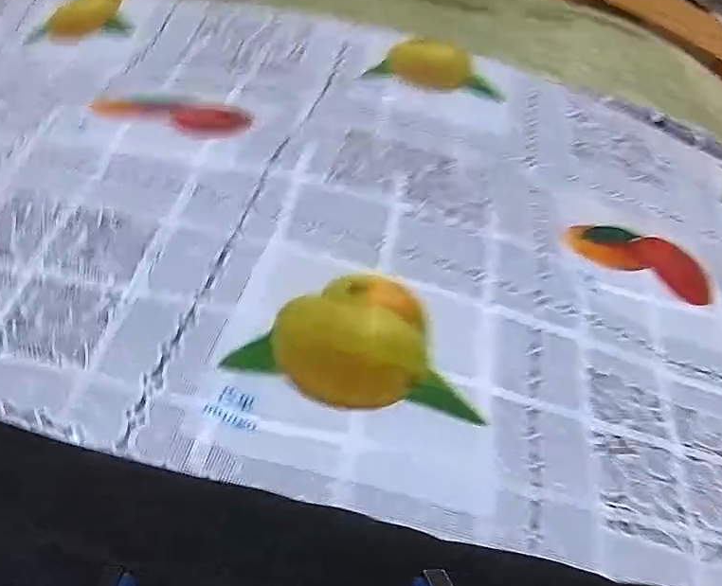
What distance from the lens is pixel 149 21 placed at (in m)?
0.367

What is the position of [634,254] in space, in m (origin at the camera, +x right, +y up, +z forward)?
(0.139, 0.026, 0.276)

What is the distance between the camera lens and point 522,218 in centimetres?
27.5

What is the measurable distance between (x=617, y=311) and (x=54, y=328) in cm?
22.6

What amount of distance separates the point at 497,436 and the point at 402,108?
0.212 meters

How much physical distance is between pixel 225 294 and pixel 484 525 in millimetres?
116

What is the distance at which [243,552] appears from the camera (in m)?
0.124

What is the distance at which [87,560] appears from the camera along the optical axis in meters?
0.114

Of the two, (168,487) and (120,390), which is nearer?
(168,487)

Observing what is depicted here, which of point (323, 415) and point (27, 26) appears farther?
point (27, 26)

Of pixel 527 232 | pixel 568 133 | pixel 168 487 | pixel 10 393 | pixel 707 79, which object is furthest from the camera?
pixel 707 79

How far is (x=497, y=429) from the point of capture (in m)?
0.187

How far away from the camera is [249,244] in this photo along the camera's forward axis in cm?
22.1

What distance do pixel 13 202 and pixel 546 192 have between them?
0.834ft

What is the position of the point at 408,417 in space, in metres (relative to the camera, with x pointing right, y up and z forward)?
(0.016, -0.039, 0.183)

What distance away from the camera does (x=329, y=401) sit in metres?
0.181

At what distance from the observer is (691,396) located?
0.718 ft

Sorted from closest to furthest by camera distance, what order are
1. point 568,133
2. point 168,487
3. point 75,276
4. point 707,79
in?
1. point 168,487
2. point 75,276
3. point 568,133
4. point 707,79

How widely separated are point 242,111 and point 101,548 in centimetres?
23.4

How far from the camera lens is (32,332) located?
177 millimetres

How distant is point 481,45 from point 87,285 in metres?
0.442

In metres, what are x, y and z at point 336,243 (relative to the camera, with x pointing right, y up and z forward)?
(-0.009, 0.020, 0.232)

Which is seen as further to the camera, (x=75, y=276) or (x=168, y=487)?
(x=75, y=276)
